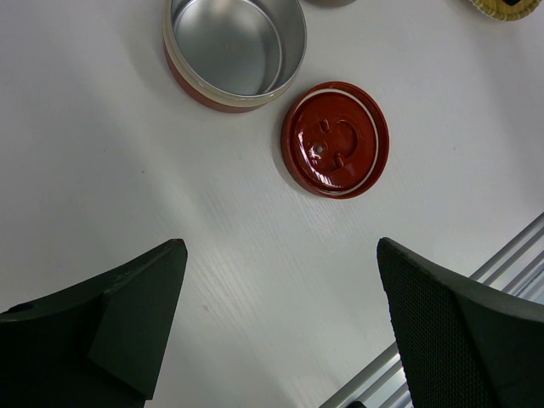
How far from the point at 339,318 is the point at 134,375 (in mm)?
287

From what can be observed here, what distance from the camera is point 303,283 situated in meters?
0.34

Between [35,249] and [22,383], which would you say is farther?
[35,249]

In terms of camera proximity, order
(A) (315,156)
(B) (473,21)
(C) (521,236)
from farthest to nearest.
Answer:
1. (C) (521,236)
2. (B) (473,21)
3. (A) (315,156)

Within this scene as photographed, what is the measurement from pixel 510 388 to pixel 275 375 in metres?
0.30

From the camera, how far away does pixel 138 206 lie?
0.927ft

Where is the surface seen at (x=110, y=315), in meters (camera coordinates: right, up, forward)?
(-0.043, -0.029, 0.086)

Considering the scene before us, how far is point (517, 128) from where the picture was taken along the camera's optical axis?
44.2 cm

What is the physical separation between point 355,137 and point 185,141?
0.568ft

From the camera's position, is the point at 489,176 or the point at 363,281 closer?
the point at 363,281

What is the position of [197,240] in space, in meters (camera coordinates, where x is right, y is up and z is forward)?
(-0.071, -0.033, 0.301)

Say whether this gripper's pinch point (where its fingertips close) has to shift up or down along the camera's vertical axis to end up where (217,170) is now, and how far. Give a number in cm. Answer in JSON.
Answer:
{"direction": "up", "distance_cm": 5.0}

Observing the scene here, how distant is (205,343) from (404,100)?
33.2 centimetres

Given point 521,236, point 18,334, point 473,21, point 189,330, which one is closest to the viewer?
point 18,334

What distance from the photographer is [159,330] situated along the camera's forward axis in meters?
0.12

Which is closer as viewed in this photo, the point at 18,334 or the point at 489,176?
the point at 18,334

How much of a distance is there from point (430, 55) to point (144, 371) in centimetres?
42.5

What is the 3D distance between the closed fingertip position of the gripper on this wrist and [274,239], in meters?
0.18

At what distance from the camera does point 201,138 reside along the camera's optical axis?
29.9cm

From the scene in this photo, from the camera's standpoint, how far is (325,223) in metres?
0.35

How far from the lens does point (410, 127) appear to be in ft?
1.25

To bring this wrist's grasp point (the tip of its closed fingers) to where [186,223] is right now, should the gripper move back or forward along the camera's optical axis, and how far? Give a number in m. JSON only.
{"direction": "forward", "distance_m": 0.147}

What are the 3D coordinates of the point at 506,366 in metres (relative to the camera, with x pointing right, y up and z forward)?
(0.044, -0.031, 0.063)

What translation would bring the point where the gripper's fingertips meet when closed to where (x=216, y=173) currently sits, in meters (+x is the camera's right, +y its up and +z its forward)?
(-0.056, 0.047, 0.155)

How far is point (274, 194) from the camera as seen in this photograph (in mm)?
325

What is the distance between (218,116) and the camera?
0.30 m

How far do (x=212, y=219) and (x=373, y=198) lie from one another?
177mm
